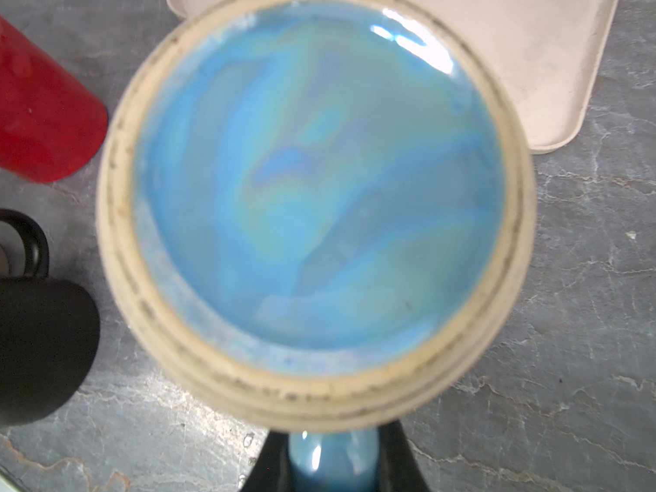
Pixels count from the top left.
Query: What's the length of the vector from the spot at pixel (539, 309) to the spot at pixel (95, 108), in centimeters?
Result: 37.2
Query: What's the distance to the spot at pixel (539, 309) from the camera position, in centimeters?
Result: 19.2
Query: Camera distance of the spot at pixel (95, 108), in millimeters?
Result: 250
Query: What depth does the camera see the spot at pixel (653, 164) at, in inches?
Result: 8.2
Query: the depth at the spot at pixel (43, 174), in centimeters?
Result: 24.2
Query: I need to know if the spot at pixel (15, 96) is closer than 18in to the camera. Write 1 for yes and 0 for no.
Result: 1
